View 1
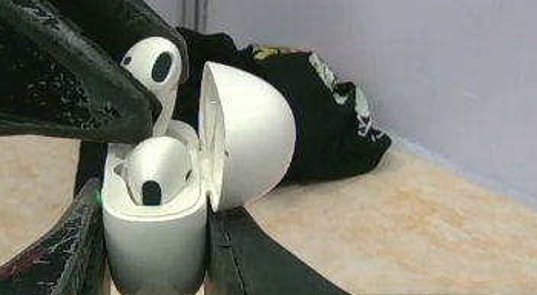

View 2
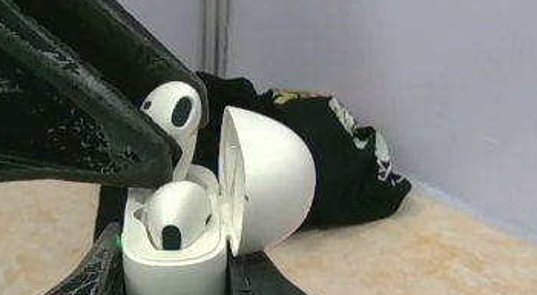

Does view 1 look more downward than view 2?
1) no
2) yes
2) yes
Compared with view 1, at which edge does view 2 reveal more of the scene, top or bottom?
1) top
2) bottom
1) top
